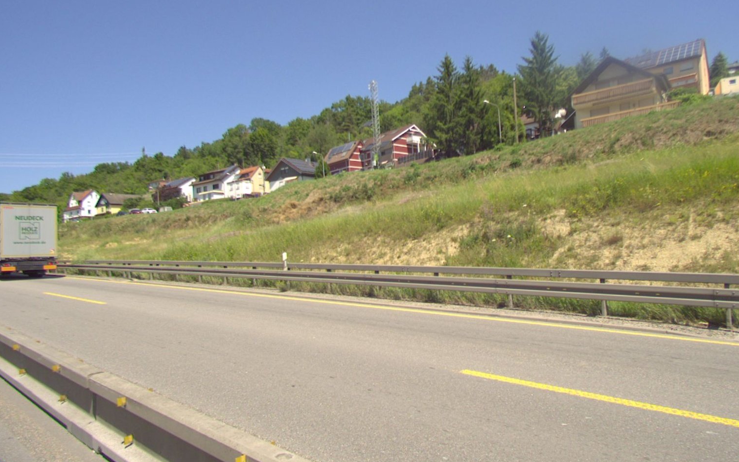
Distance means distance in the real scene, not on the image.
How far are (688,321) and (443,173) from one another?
38879 mm

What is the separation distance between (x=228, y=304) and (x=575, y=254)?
9728mm

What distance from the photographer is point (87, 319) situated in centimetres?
1089

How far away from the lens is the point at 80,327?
989 cm

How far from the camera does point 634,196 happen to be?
14557mm

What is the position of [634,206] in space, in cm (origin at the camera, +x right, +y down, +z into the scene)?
(808, -72, 1447)

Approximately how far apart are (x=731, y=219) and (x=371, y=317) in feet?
32.5

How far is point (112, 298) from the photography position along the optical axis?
15.8m

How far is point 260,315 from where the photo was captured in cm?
1073

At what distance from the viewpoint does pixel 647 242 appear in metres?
12.9

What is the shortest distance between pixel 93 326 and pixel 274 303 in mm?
4276

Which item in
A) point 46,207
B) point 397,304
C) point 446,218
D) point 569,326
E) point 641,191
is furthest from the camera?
point 46,207

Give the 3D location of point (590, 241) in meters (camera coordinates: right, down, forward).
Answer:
(6.52, 0.30, 13.98)

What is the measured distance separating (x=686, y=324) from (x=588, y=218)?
7.65 metres

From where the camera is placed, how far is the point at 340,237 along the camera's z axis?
2237 centimetres

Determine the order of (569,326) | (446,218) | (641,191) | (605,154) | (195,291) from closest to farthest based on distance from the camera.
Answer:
(569,326)
(641,191)
(195,291)
(446,218)
(605,154)

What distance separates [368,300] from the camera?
41.9ft

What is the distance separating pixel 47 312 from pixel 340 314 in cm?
744

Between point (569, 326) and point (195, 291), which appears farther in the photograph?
point (195, 291)

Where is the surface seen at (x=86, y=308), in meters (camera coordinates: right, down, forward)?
(-7.30, 1.95, 13.09)

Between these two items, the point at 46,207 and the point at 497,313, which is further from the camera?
the point at 46,207

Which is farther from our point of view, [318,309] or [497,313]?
[318,309]

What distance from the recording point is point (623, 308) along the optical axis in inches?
357
